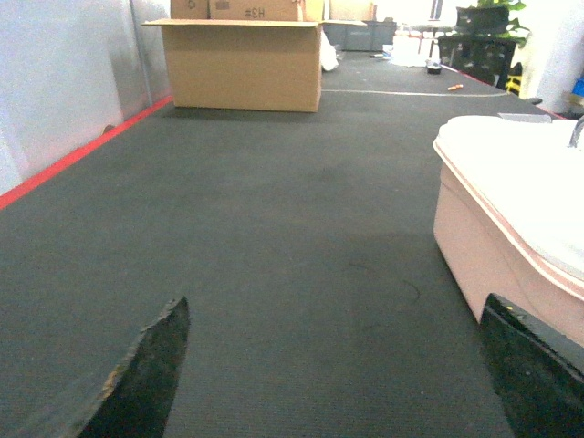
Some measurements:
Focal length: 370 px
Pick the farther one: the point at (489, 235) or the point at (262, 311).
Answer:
The point at (262, 311), I'd say.
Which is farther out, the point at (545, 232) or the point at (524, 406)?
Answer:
The point at (545, 232) is deeper.
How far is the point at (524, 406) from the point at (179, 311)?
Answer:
I get 8.4 cm.
